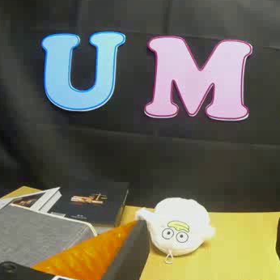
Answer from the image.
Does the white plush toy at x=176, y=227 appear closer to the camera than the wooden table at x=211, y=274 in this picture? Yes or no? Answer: No.
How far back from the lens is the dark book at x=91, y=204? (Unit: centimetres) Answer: ~65.5 centimetres.
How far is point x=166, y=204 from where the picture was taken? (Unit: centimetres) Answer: ~66.6 centimetres.
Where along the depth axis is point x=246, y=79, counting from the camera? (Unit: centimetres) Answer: ~83.6 centimetres.
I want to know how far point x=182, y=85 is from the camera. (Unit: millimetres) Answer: ~886 millimetres.
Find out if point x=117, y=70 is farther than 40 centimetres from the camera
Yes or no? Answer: Yes.
